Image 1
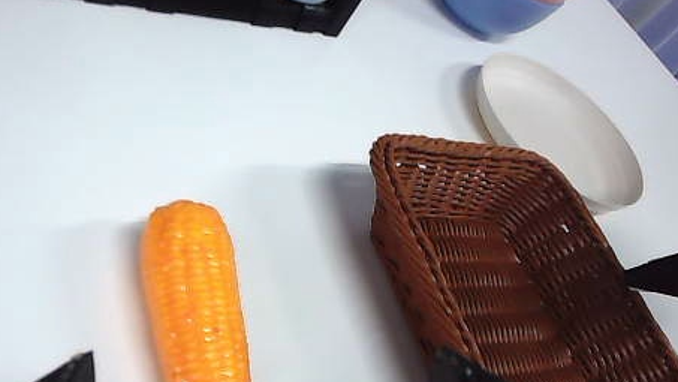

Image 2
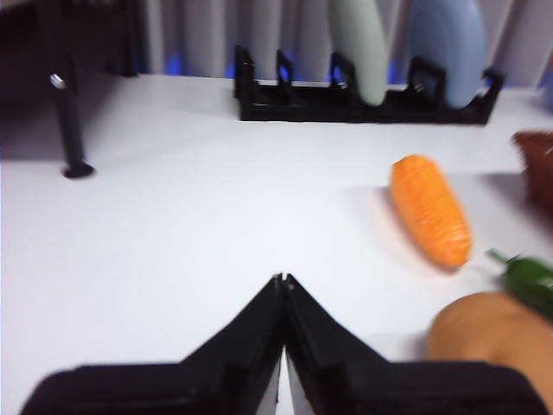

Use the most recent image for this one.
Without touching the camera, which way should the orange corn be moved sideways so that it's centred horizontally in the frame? left
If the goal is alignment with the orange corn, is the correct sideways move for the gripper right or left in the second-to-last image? left
